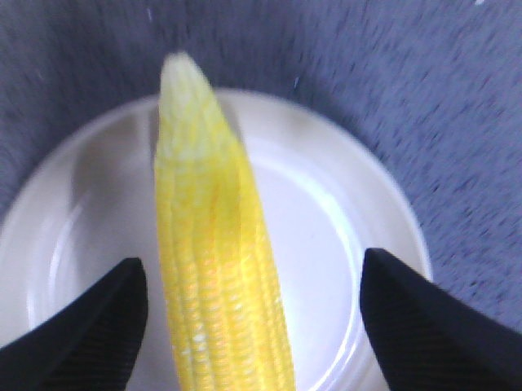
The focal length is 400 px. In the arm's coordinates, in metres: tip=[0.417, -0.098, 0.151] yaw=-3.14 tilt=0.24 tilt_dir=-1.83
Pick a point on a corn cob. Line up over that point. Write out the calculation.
Corn cob: pixel (227, 326)
Spot straight below the gripper: (246, 255)
Gap right in the picture ≈ -0.007 m
Gap up in the picture ≈ -0.025 m
Picture right, in the arm's axes = (cos(yaw), sin(yaw)) = (cos(-3.14), sin(-3.14)) = (-1.000, -0.002)
Picture up, in the arm's axes = (-sin(yaw), cos(yaw)) = (0.002, -1.000)
Move = gap right × picture right + gap up × picture up = -0.007 × (-1.000, -0.002) + (-0.025) × (0.002, -1.000) = (0.007, 0.025) m
Target = tip + move = (0.417, -0.098) + (0.007, 0.025) = (0.424, -0.073) m
Length of the move = √(0.007² + 0.025²) = 0.026 m
Already lined up (within 0.02 m)? 0.026 ≥ 0.02, so no
